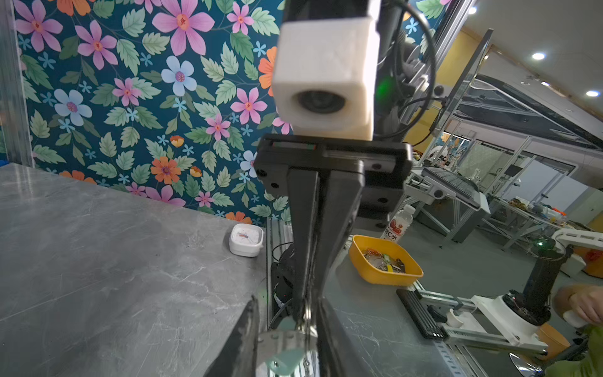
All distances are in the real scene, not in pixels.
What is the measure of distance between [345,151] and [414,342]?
0.635 metres

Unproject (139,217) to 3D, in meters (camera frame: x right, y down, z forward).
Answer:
(-0.398, 0.067, 0.563)

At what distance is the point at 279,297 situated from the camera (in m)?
0.487

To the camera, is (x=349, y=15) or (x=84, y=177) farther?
(x=84, y=177)

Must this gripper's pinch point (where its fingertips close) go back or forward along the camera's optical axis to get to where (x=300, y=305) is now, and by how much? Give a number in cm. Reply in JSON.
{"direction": "forward", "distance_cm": 2.0}

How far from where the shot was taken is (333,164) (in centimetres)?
13.2

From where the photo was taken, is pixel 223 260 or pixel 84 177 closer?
pixel 223 260

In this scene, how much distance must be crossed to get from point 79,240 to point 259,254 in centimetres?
40.1

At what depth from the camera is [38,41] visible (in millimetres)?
506

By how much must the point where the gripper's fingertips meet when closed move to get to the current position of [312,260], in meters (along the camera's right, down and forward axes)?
(0.014, -0.013, 0.027)

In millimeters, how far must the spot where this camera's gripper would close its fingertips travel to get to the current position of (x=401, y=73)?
215

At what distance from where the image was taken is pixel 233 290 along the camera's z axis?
0.487 m

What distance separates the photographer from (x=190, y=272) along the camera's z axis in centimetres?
48.3

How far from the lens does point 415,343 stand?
54.5 cm

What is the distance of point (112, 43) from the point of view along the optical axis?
0.523 meters

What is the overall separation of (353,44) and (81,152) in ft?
2.771

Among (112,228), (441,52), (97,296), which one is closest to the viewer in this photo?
(97,296)

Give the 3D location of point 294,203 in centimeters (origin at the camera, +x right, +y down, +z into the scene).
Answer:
(0.3, 0.7, 12.9)

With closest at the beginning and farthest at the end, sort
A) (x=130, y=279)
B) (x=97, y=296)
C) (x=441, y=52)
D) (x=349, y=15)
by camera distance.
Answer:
(x=349, y=15) < (x=97, y=296) < (x=130, y=279) < (x=441, y=52)

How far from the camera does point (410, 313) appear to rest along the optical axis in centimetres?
61.8

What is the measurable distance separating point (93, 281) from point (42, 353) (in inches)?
4.53

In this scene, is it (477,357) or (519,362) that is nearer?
(477,357)

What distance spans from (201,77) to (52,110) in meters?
0.409

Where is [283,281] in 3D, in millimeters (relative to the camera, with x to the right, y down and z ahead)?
(-15, 197, 488)

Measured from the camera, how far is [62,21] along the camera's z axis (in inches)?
19.51

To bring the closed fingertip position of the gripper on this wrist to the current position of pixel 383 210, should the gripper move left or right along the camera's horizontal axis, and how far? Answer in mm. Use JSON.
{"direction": "right", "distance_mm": 73}

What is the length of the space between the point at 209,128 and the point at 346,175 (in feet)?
1.977
